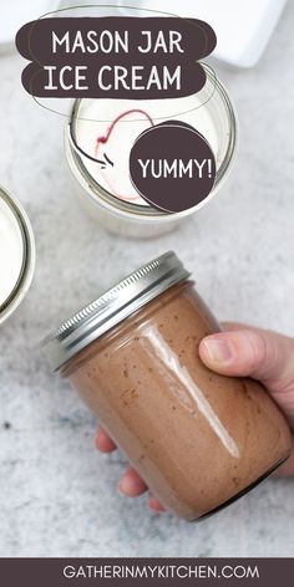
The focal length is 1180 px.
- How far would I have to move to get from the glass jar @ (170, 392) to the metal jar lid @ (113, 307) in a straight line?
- 4.8 cm.
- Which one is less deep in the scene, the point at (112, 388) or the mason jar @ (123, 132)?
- The point at (112, 388).
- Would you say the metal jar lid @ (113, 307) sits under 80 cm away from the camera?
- Yes.
